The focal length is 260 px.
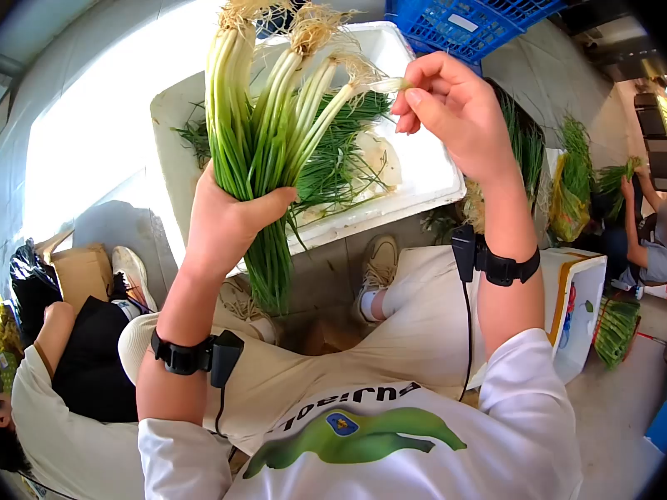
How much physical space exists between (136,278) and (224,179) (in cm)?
69.2

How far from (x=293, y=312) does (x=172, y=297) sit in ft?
1.881

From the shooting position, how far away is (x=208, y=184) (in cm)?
19.8

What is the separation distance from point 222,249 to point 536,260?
317mm

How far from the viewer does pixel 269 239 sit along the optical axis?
9.81 inches

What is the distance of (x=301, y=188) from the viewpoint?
2.173 ft

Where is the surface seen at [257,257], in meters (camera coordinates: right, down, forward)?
(-0.082, 0.008, 0.272)

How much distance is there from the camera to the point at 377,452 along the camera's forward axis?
201mm

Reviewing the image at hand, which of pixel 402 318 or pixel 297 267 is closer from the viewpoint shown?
pixel 402 318

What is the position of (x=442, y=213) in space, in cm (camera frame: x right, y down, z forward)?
(35.5, -12.1, 77.7)

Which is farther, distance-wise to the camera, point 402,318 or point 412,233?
point 412,233

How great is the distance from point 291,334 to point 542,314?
0.639m

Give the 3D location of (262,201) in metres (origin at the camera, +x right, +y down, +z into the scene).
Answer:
(-0.058, -0.040, 0.204)

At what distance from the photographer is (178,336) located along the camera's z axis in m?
0.212

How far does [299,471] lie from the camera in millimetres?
182

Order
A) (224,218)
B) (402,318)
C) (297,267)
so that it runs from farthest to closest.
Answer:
(297,267)
(402,318)
(224,218)

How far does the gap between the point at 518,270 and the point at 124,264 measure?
3.006 feet

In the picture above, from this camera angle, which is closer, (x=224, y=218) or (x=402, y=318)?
(x=224, y=218)

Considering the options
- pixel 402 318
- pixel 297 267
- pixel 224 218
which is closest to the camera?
pixel 224 218

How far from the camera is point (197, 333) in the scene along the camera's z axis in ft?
0.738

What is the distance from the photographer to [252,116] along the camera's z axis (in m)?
0.188

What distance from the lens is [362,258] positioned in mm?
763

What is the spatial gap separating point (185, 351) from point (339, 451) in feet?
0.655
